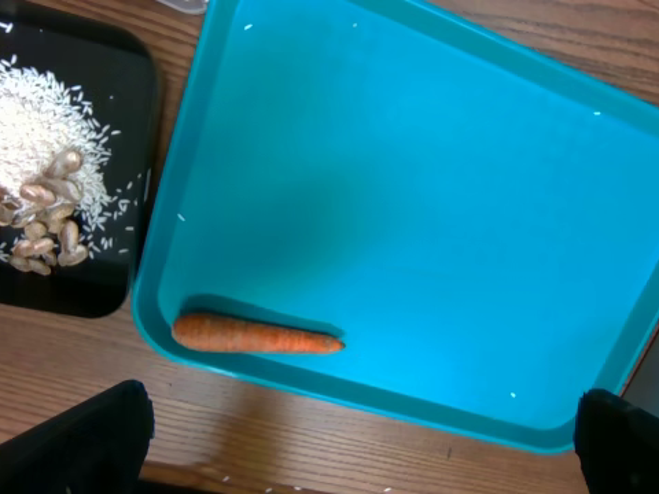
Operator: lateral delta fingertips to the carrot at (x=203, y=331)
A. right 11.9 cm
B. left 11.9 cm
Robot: B
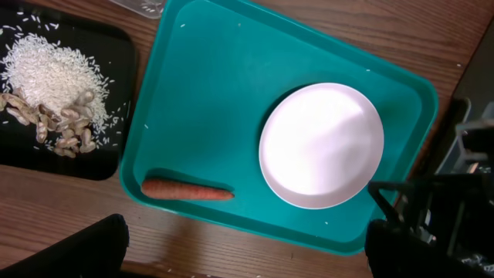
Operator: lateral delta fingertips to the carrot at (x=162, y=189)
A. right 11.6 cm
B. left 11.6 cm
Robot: B
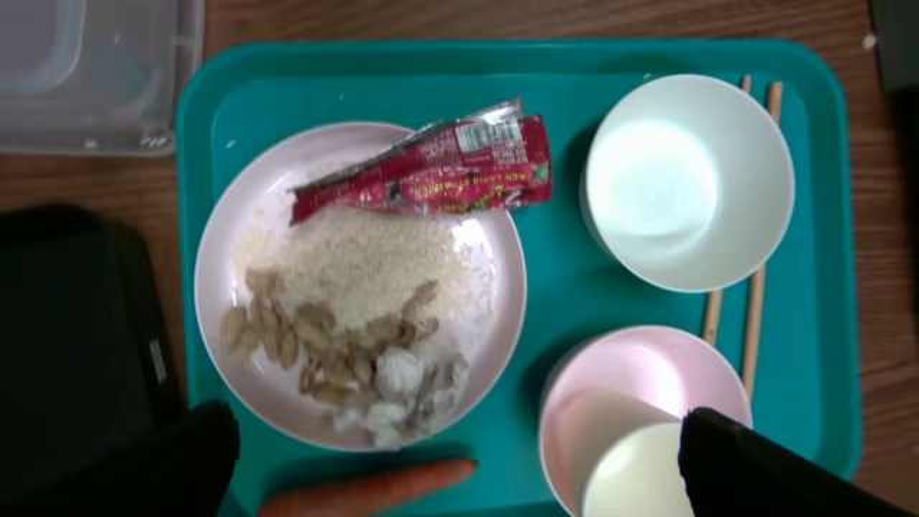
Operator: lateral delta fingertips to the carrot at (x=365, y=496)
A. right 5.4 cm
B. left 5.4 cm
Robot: B
